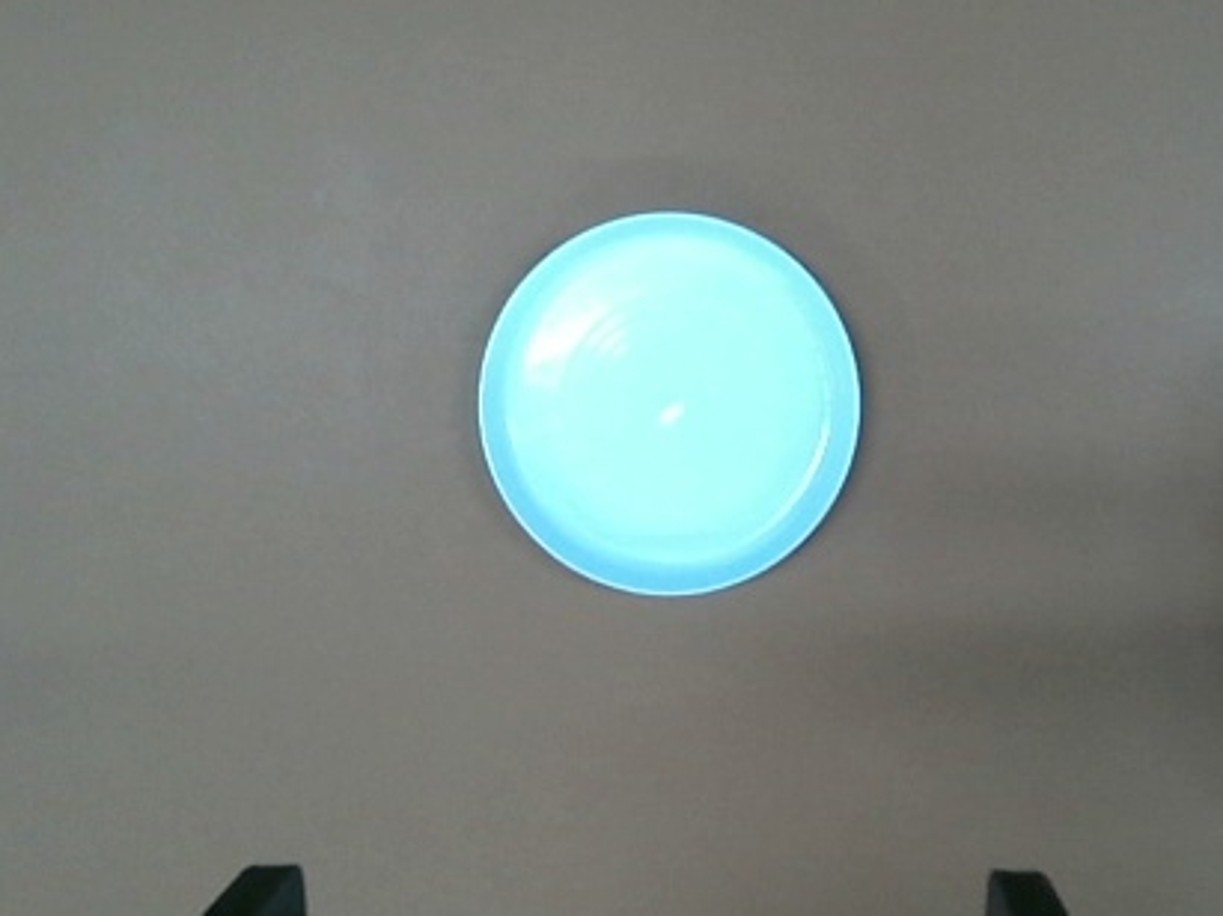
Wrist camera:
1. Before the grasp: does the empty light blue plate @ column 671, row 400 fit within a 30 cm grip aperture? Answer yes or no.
yes
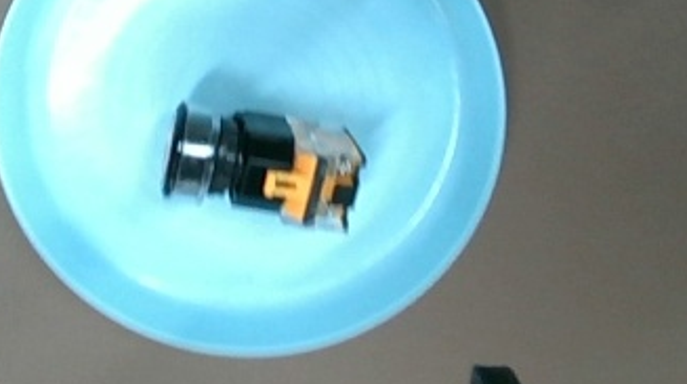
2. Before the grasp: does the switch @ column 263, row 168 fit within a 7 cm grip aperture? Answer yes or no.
yes
